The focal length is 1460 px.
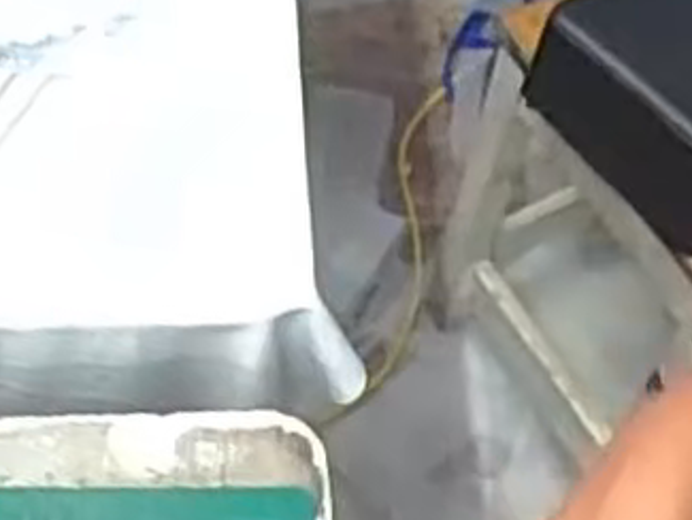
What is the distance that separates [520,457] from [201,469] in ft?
2.97

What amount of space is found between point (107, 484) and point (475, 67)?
1.22 m

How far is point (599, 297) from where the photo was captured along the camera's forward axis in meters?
1.58

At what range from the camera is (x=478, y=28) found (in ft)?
5.72

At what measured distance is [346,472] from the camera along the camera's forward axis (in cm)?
139.9

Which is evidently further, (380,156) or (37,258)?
(380,156)

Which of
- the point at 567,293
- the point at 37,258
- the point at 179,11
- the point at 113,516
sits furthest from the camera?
the point at 567,293

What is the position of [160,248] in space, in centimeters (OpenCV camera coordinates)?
(-8.6, -0.5, 67.6)

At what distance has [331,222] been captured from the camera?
1.63 metres

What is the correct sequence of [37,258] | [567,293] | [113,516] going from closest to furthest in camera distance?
[113,516]
[37,258]
[567,293]

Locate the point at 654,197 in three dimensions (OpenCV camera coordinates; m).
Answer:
(0.230, -0.047, 1.104)

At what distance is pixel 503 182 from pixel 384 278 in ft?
0.85

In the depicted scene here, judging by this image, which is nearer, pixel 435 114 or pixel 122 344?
pixel 122 344

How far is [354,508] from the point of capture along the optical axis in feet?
4.52

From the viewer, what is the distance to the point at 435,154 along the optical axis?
1711 millimetres

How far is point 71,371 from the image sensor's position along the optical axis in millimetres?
690

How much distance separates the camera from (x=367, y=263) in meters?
1.62

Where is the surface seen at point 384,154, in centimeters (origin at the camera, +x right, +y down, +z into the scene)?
(4.4, -12.1, 167.1)

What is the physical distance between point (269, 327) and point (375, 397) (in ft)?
2.64

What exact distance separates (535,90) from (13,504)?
0.65 metres

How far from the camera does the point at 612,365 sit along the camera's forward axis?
1.44 metres

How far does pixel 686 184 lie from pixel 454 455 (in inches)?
19.34

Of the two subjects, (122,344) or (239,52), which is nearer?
(122,344)
